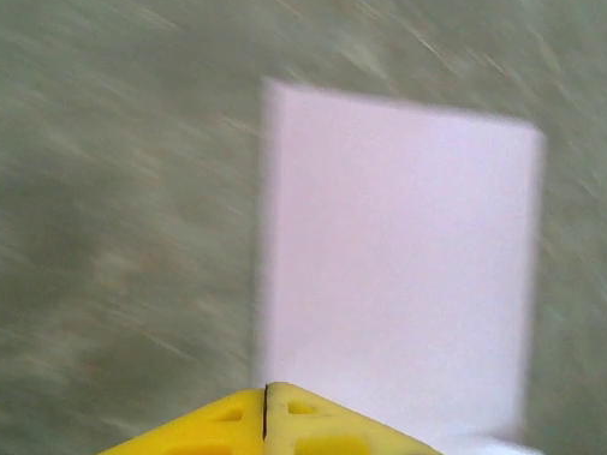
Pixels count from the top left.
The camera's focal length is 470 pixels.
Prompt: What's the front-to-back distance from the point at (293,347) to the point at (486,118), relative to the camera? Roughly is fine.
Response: 3 cm

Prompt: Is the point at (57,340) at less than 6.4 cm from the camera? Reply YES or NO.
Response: NO

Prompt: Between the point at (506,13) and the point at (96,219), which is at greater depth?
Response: the point at (506,13)

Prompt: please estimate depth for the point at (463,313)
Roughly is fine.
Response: 15 cm

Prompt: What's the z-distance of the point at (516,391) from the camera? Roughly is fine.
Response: 17 cm

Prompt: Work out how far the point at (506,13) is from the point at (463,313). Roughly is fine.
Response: 10 cm

